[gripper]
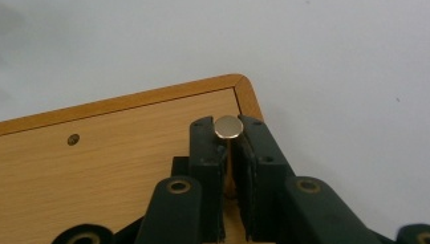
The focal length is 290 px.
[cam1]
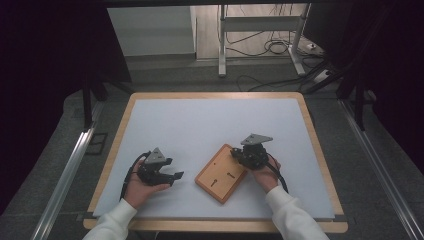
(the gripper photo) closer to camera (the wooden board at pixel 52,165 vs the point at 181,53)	The wooden board at pixel 52,165
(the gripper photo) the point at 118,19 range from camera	9.3 in
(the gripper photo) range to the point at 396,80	7.5 in
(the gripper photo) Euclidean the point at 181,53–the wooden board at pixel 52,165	4.8 in
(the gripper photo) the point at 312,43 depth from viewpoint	8.4 in
